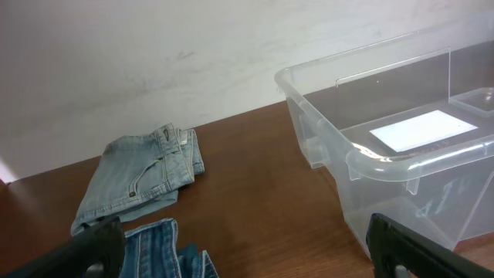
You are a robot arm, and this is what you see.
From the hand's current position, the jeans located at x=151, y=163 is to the left.
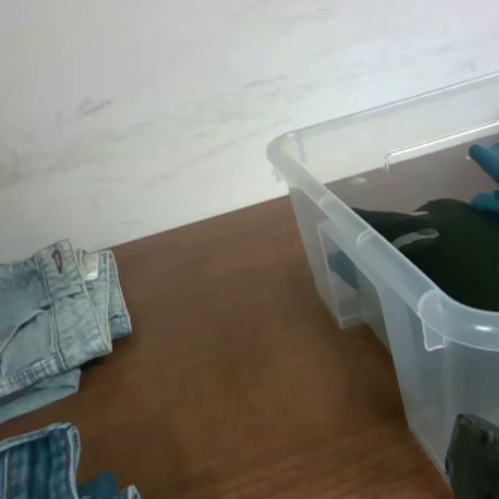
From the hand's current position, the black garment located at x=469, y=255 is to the right.
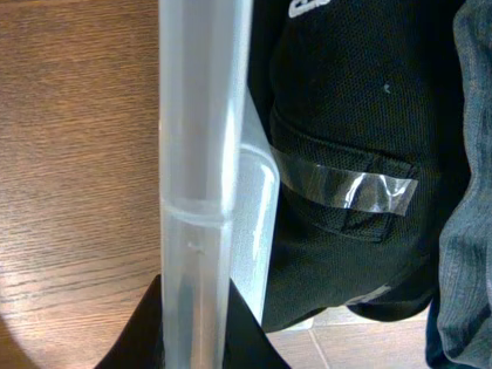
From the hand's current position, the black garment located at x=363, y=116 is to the right.
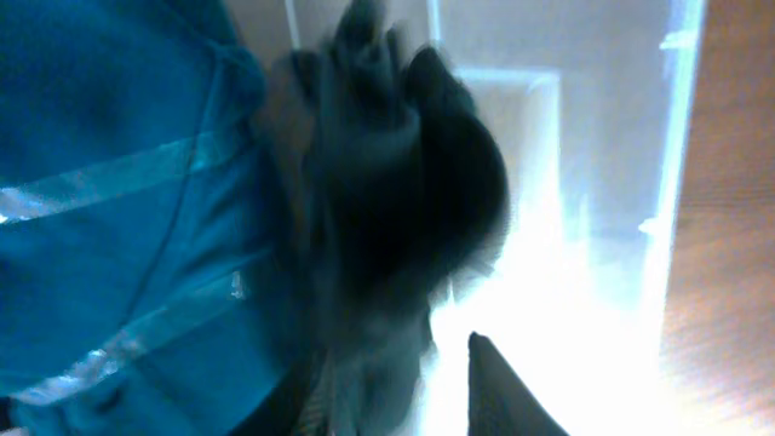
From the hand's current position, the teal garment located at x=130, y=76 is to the left.
